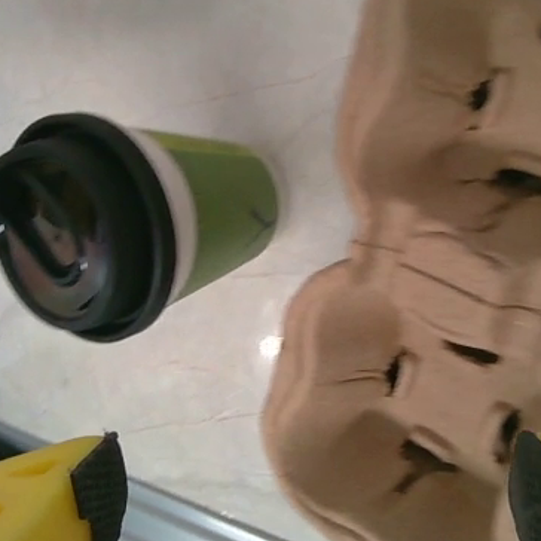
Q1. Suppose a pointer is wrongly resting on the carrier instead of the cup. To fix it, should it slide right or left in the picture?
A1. left

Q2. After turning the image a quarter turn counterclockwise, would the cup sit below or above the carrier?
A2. below

